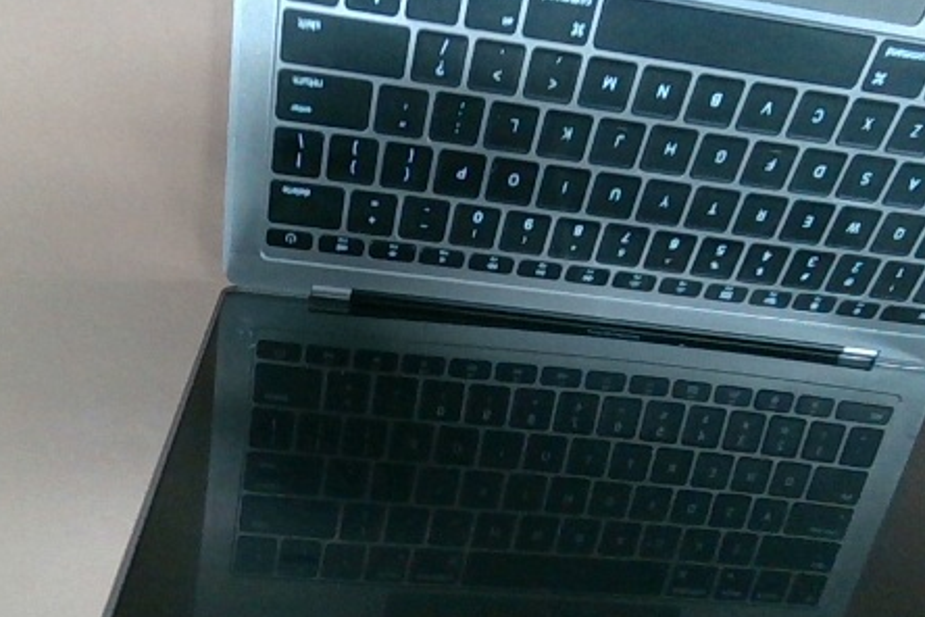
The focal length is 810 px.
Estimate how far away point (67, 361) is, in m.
0.325
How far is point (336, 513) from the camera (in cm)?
20.1
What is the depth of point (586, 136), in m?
0.276
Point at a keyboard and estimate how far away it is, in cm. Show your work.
Location: (478, 124)
Opposite edges: (627, 294), (662, 2)
Size in the image = √((662 - 627)² + (294 - 2)²) = 294 px
True size ≈ 10.2 cm
Distance from the camera = focal length · true size / size in the image = 810 · 10.2 / 294 = 28.1 cm
